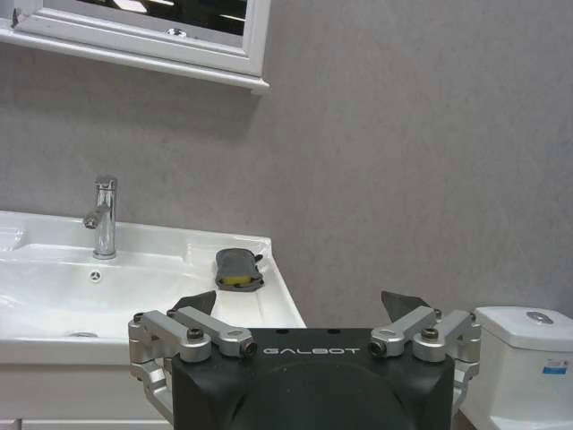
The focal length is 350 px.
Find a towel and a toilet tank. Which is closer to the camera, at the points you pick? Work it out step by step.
Towel: pixel (239, 270), depth ≈ 76.6 cm
Toilet tank: pixel (528, 359), depth ≈ 98.1 cm
Compare the depths: 76.6 < 98.1
Answer: towel
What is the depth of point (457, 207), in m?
1.034
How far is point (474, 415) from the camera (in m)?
1.056
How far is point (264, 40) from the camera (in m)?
0.744
